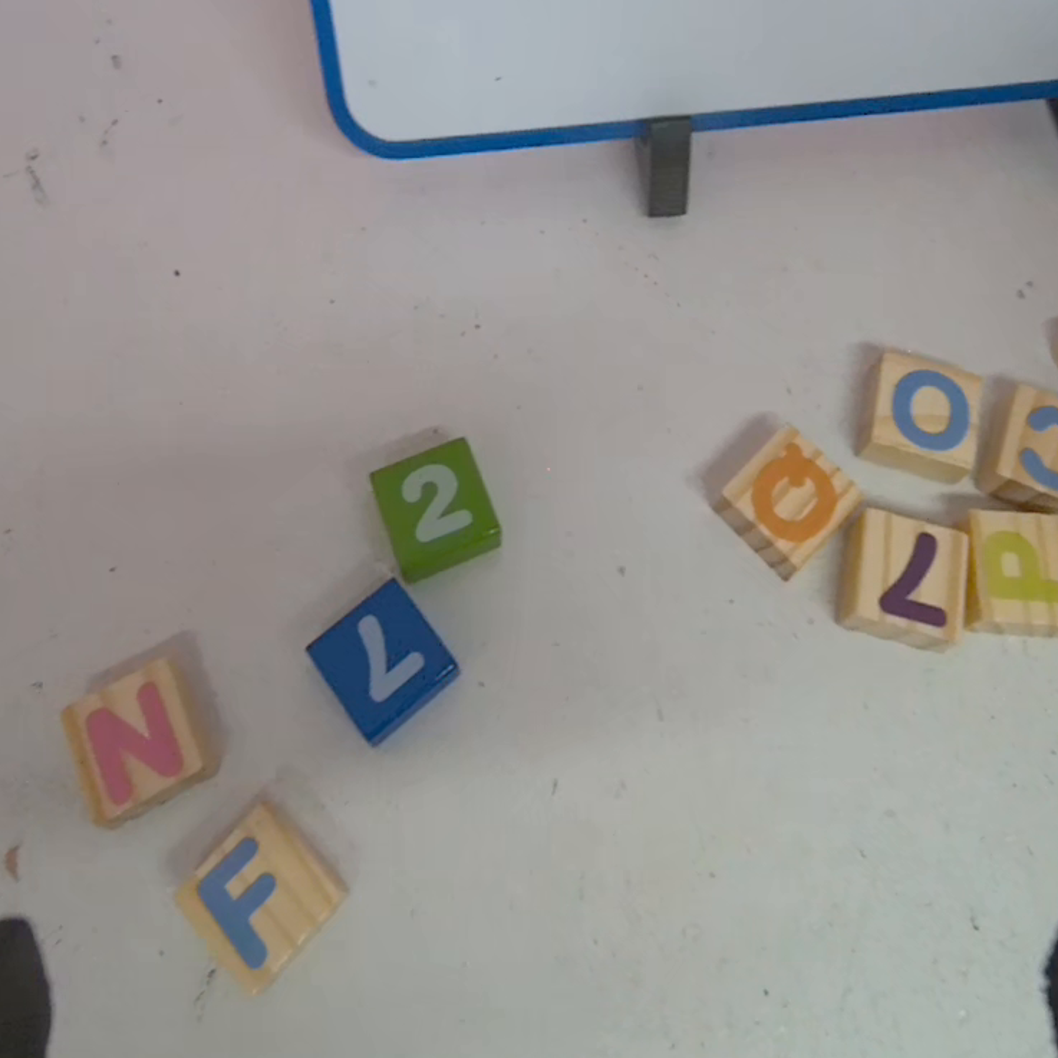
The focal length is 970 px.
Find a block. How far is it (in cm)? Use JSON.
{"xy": [261, 896], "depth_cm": 23.0}
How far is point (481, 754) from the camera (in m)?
0.26
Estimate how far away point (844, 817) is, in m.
0.25
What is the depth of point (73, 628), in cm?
26.6
